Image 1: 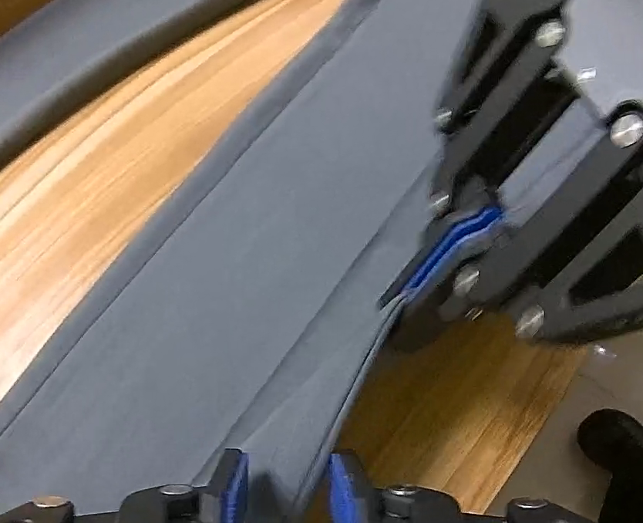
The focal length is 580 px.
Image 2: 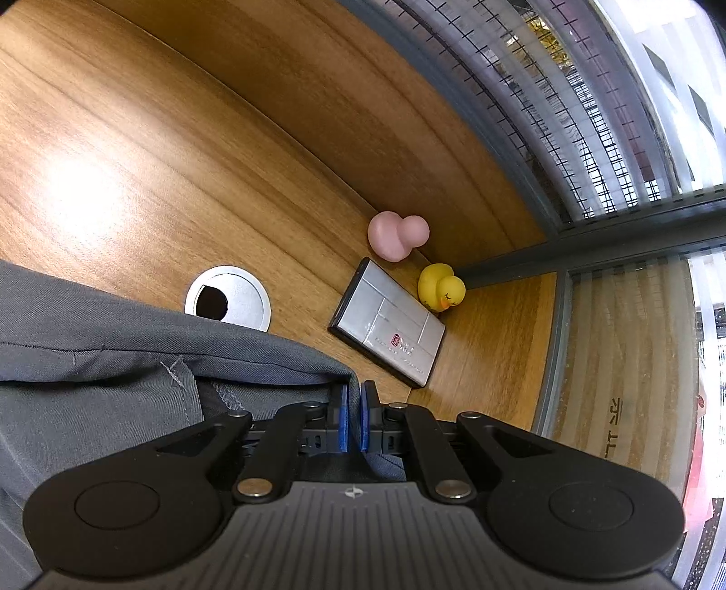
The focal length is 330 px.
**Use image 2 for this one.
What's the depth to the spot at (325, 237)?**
27.4 cm

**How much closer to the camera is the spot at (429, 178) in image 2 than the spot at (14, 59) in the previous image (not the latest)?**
20.3 cm

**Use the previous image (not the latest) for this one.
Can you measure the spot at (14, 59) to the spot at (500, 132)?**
47.1 cm

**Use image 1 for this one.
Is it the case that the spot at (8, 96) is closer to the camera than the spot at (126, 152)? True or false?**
false

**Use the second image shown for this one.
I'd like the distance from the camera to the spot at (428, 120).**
21.6 cm

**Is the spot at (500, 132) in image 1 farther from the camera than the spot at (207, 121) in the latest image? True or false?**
false

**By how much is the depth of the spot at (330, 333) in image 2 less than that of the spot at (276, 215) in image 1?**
4.3 cm

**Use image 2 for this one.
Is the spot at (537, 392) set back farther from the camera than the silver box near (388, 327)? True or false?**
false

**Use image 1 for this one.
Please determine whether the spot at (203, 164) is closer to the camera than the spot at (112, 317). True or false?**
false

